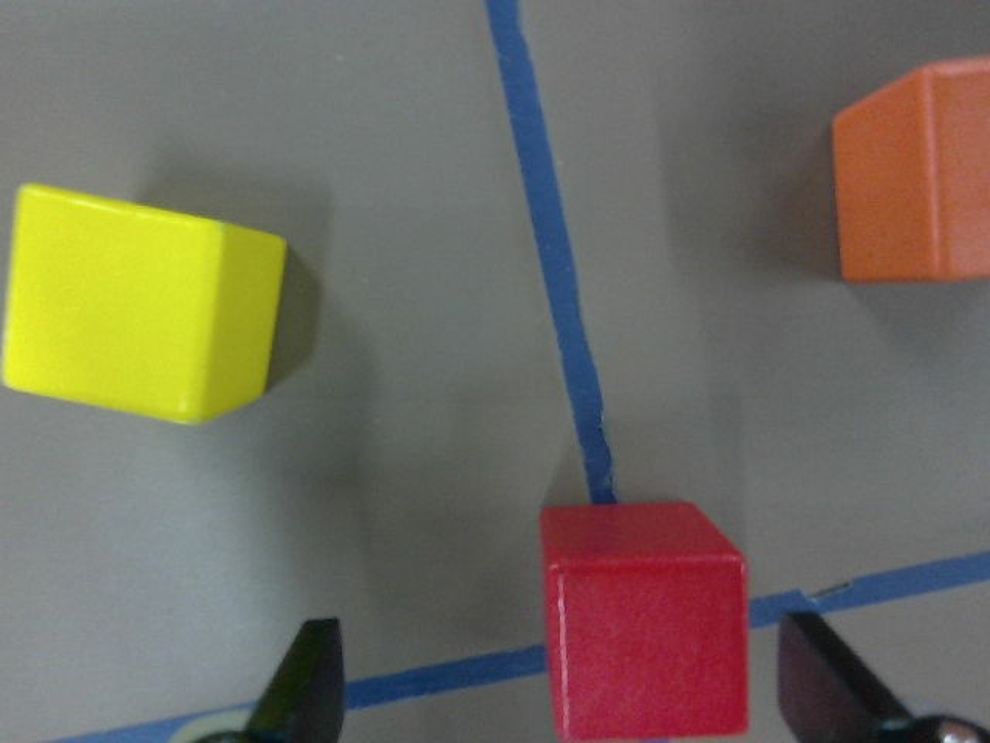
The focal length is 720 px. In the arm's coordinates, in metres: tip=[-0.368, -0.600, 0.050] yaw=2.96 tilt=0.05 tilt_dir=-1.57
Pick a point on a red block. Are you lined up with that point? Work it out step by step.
Red block: pixel (647, 627)
Where the gripper would land: (550, 602)
Offset right in the picture ≈ 0.024 m
Offset up in the picture ≈ -0.007 m
Picture right, in the arm's axes = (cos(yaw), sin(yaw)) = (cos(2.96), sin(2.96)) = (-0.984, 0.181)
Picture up, in the arm's axes = (-sin(yaw), cos(yaw)) = (-0.181, -0.984)
Move = offset right * picture right + offset up * picture up = 0.024 * (-0.984, 0.181) + (-0.007) * (-0.181, -0.984) = (-0.022, 0.011) m
Target = tip + move = (-0.368, -0.600) + (-0.022, 0.011) = (-0.390, -0.589) m
Length of the move = sqrt((-0.022)^2 + 0.011^2) = 0.025 m
Lined up (within 0.02 m)? 0.025 >= 0.02, so no
